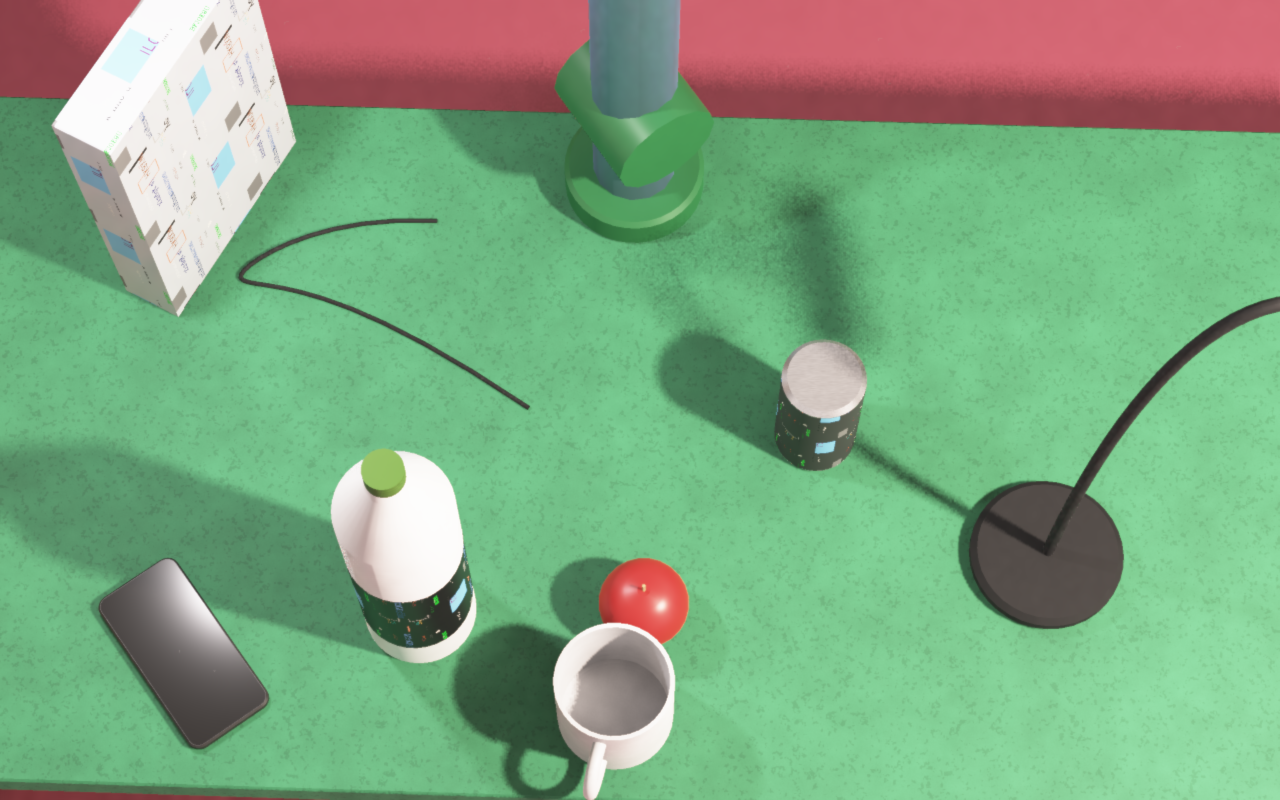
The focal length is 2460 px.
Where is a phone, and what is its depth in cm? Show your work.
Location: (183, 653)
Endpoints: (133, 578), (234, 727)
Apparent size = √((234 − 133)² + (727 − 578)²) = 180 px
Physical size ≈ 14.8 cm
Depth = focal length × physical size ÷ apparent size = 2460 × 14.8 ÷ 180 = 202.3 cm
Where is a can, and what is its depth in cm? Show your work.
Location: (819, 404)
Endpoints: (778, 398), (860, 412)
Apparent size = √((860 − 778)² + (412 − 398)²) = 83 px
Physical size ≈ 6.4 cm
Depth = focal length × physical size ÷ apparent size = 2460 × 6.4 ÷ 83 = 189.7 cm
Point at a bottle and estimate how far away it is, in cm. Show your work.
Location: (405, 554)
Endpoints: (348, 571), (462, 538)
Apparent size = √((462 − 348)² + (571 − 538)²) = 119 px
Physical size ≈ 8.5 cm
Depth = focal length × physical size ÷ apparent size = 2460 × 8.5 ÷ 119 = 175.7 cm
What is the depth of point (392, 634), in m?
1.87
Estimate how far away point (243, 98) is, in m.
1.97
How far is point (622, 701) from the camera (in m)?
1.92
